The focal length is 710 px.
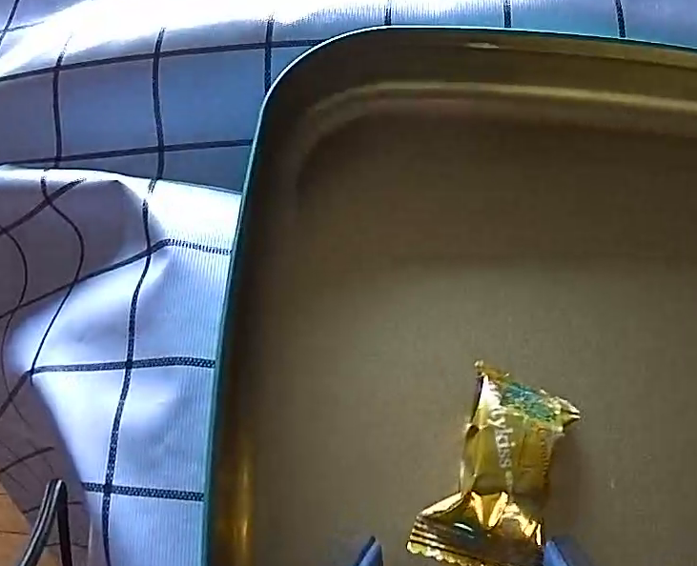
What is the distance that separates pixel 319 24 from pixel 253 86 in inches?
1.23

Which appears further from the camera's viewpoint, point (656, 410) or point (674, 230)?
point (674, 230)

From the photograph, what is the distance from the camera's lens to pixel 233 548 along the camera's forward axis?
0.168 m

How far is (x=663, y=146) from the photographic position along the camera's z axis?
22.1 cm

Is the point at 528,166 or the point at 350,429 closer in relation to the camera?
the point at 350,429

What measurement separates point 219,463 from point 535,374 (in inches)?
3.45

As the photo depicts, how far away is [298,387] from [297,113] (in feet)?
0.286

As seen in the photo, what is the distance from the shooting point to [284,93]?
0.213 meters

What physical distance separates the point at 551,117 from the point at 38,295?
0.623 ft

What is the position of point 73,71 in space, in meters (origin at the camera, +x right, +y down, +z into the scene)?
(-0.105, -0.080, 0.246)

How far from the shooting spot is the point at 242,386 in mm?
183

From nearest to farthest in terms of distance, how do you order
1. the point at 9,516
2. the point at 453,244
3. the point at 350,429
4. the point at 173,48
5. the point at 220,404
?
the point at 220,404 < the point at 350,429 < the point at 453,244 < the point at 173,48 < the point at 9,516

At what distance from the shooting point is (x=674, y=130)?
22.3 centimetres

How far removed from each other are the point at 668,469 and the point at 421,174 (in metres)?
0.115

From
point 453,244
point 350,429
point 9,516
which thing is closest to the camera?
point 350,429

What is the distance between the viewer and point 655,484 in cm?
17.2

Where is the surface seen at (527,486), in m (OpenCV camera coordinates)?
(0.043, 0.049, 0.163)

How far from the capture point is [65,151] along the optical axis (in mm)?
252

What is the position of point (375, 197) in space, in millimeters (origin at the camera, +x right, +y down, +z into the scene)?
(8, -26, 218)

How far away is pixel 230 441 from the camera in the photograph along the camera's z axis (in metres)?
0.172

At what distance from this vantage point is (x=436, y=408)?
0.187 metres

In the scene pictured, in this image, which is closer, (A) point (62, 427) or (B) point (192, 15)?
(A) point (62, 427)

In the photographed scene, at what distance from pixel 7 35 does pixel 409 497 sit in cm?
24.7
